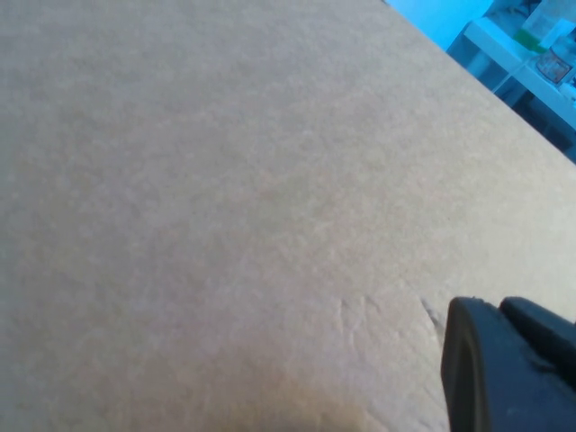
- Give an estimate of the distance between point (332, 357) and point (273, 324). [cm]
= 1.6
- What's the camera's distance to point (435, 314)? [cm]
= 15.2
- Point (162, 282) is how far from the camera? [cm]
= 12.3
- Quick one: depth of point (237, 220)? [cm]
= 14.3
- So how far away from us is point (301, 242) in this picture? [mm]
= 148
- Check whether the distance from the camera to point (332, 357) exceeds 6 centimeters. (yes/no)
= Yes.
